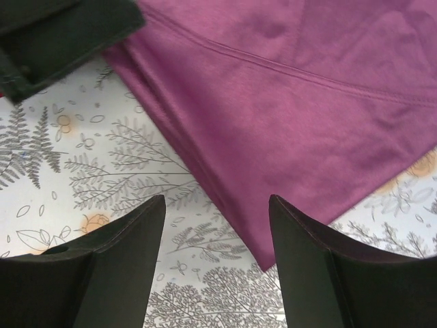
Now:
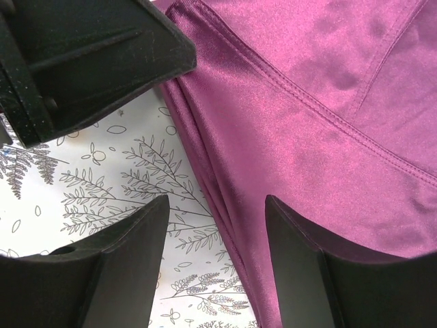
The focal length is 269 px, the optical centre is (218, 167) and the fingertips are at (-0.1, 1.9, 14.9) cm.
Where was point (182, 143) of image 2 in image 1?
[150, 117]
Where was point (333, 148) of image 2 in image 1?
[281, 90]
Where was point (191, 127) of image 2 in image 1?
[152, 99]
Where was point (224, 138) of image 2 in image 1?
[181, 101]
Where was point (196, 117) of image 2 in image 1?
[154, 90]
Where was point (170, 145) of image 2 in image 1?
[141, 121]
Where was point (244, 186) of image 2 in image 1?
[209, 139]
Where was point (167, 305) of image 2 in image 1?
[173, 258]
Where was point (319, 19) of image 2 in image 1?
out of view
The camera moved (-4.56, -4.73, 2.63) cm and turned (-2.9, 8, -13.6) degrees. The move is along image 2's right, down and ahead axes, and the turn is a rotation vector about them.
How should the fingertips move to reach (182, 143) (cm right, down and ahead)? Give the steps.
Match in image 1: (150, 117)
Lens distortion: small
Without the rotation = (150, 117) rotated by (2.9, -8, 13.6) degrees = (124, 80)
Disparity in y = 80 − 143 = -63 px
Pixels from centre = 80 − 167 = -87 px
Depth = (focal length × move down − pixels from centre × move ahead) / disparity = (269 × (-4.73) − (-87) × 2.63) / (-63) = (-1272.37 − (-228.81)) / (-63) = -1043.56 / (-63) = 16.6 cm
Right of the camera = (x − centre x) × depth / focal length = (182 − 218) × 16.6 / 269 = -2.2 cm
Down from the camera = (y − centre y) × depth / focal length = (143 − 167) × 16.6 / 269 = -1.5 cm
Offset = (right, down, depth) − fingertips = (-2.2, -1.5, 16.6) − (-0.1, 1.9, 14.9) = (-2.1, -3.4, 1.7) cm
Is that point where the fingertips would close? no
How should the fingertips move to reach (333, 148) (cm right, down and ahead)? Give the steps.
Match in image 1: (281, 90)
Lens distortion: small
Without the rotation = (281, 90) rotated by (2.9, -8, 13.6) degrees = (261, 90)
Disparity in x = 261 − 333 = -72 px
Pixels from centre = 261 − 218 = 43 px
Depth = (focal length × move right − pixels from centre × move ahead) / disparity = (269 × (-4.56) − 43 × 2.63) / (-72) = (-1226.64 − 113.09) / (-72) = -1339.73 / (-72) = 18.6 cm
Right of the camera = (x − centre x) × depth / focal length = (333 − 218) × 18.6 / 269 = 8.0 cm
Down from the camera = (y − centre y) × depth / focal length = (148 − 167) × 18.6 / 269 = -1.3 cm
Offset = (right, down, depth) − fingertips = (8.0, -1.3, 18.6) − (-0.1, 1.9, 14.9) = (8.1, -3.2, 3.7) cm
Is that point where the fingertips would close? no
